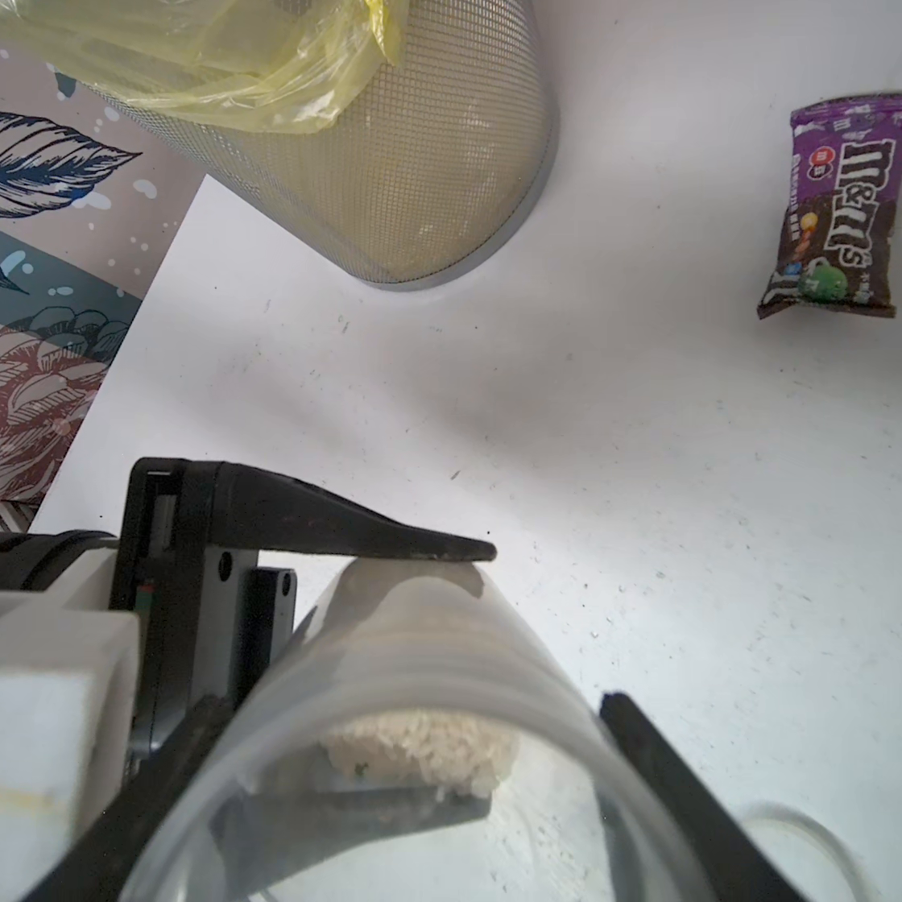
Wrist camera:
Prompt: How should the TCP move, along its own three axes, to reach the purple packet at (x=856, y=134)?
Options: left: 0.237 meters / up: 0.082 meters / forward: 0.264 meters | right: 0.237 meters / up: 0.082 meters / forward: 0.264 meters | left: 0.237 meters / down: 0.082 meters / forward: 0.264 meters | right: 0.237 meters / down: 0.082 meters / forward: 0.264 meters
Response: right: 0.237 meters / up: 0.082 meters / forward: 0.264 meters

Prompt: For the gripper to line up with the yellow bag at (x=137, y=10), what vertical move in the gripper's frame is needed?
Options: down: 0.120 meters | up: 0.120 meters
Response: up: 0.120 meters

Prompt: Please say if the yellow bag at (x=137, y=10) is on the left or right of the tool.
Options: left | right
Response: left

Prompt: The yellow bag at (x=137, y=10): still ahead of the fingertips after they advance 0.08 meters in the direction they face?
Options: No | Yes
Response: Yes

